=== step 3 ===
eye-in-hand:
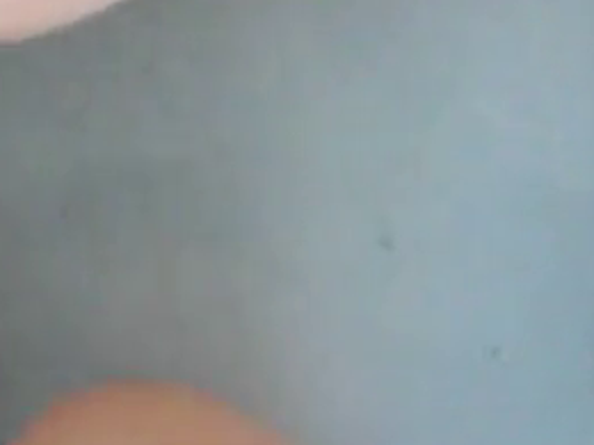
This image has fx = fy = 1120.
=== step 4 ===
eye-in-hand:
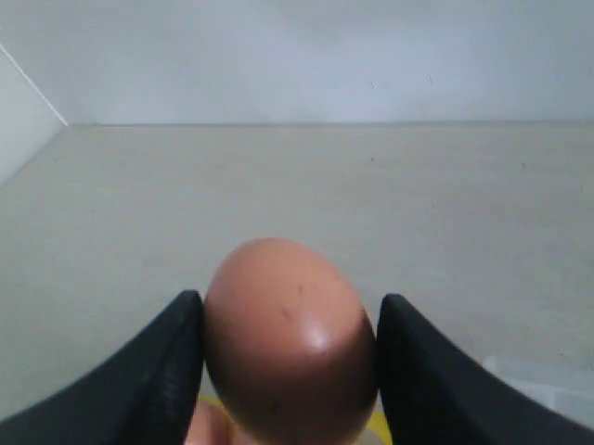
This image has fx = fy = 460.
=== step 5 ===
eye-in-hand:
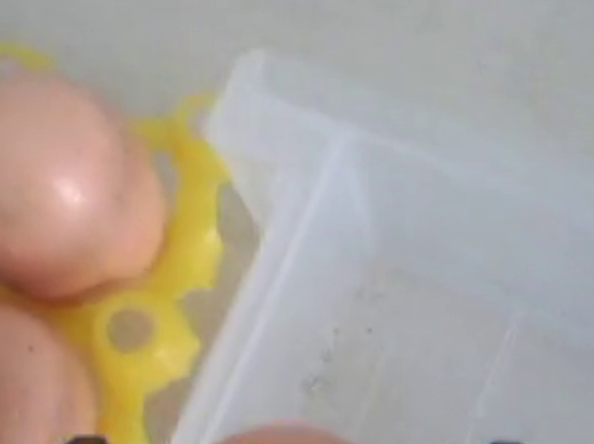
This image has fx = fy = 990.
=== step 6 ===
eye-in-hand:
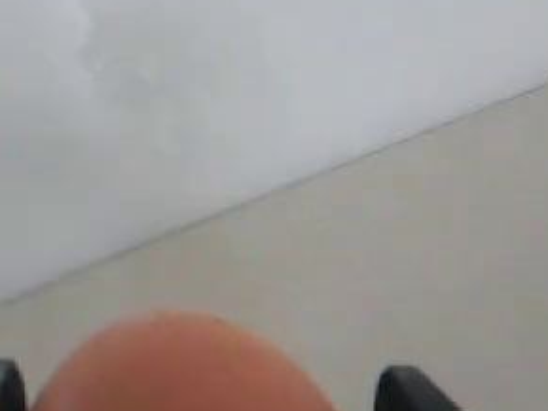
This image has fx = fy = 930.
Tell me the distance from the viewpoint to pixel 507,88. 71 cm
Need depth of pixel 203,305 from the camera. 59 cm
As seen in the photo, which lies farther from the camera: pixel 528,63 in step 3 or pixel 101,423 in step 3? Pixel 528,63 in step 3
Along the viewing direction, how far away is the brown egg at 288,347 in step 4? 10 cm
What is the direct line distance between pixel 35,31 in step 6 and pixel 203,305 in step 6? 21 cm
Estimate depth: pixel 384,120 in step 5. 25 cm
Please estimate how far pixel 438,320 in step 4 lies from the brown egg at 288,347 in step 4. 20 cm
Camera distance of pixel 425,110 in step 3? 13 cm
